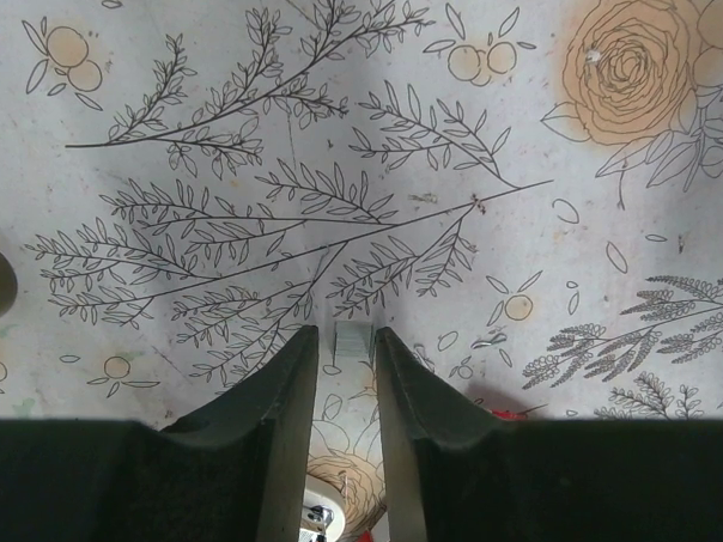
### Which object has the greater depth, the point at (506, 413) or the point at (56, 29)?
(a) the point at (56, 29) (b) the point at (506, 413)
(b)

### Which object has the greater depth, the point at (320, 425) or the point at (237, 419)?
(a) the point at (320, 425) (b) the point at (237, 419)
(a)

### Which object has the greater depth, the point at (475, 359) or the point at (272, 408)?
(a) the point at (475, 359) (b) the point at (272, 408)
(a)

### Not the pixel distance, the real one: how far is the point at (56, 29) from the point at (272, 408)?
(a) 22.4 cm (b) 11.2 cm (c) 5.6 cm
(b)

### Tell me how far it is between the point at (168, 211) and the point at (506, 413).
(a) 6.8 cm (b) 12.7 cm
(b)

### How far does the point at (320, 425) sit from the point at (475, 359)?
(a) 5.8 cm (b) 8.6 cm
(a)

### Is the point at (168, 211) out past 6.3 cm from the camera?
(a) No (b) Yes
(b)

